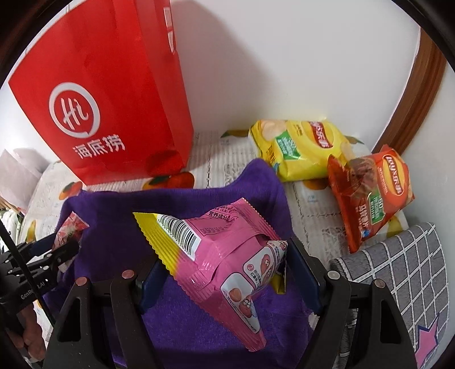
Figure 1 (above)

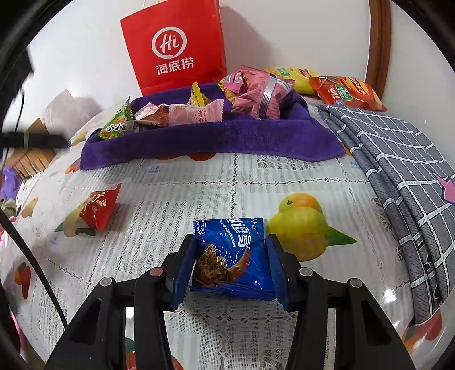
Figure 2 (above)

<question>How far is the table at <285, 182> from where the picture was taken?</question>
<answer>16.4 centimeters</answer>
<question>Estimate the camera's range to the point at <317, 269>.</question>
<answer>10.4 centimeters</answer>
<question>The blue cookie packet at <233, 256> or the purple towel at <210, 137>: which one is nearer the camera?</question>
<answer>The blue cookie packet</answer>
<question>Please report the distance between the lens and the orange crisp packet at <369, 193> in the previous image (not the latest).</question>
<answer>17.0 centimeters</answer>
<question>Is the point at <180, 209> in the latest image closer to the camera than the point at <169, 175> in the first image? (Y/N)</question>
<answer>Y</answer>
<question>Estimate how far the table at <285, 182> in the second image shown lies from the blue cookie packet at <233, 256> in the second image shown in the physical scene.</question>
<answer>9.3 centimeters</answer>
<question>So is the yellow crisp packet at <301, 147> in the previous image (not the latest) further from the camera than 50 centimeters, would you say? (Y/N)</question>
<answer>N</answer>
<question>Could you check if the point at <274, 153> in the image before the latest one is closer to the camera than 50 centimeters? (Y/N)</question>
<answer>Y</answer>
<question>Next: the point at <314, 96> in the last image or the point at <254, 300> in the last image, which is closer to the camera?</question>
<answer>The point at <254, 300> in the last image</answer>
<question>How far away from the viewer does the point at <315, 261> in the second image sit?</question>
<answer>10.9 centimeters</answer>
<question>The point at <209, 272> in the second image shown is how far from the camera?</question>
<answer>10.0 centimeters</answer>
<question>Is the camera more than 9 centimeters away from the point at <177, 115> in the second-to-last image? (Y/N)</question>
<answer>Y</answer>
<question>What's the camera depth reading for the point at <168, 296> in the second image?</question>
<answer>6.4 centimeters</answer>
